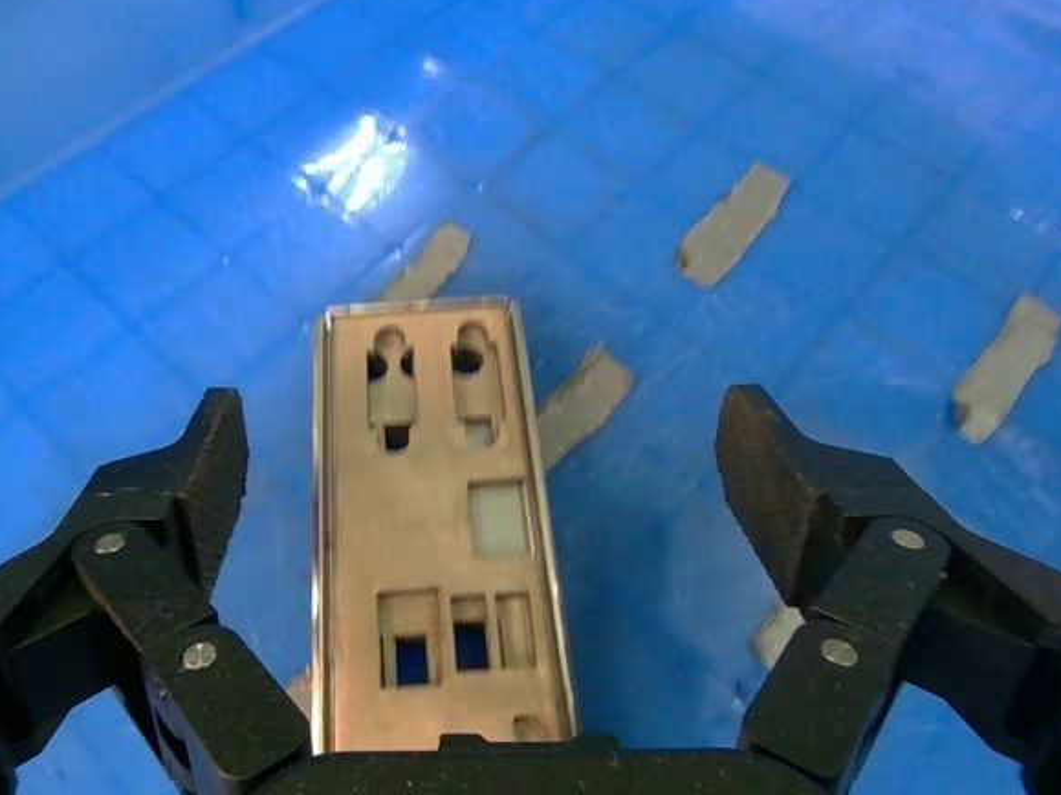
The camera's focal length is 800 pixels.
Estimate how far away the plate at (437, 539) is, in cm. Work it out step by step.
Physical size ≈ 4.8 cm
Opposite edges: (317, 530), (549, 515)
Size in pixels = √((549 - 317)² + (530 - 515)²) = 232 px
Distance from the camera = focal length × physical size / size in pixels = 800 × 4.8 / 232 = 16.6 cm
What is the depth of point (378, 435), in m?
0.176
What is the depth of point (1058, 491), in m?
0.178
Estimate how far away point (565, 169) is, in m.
0.238
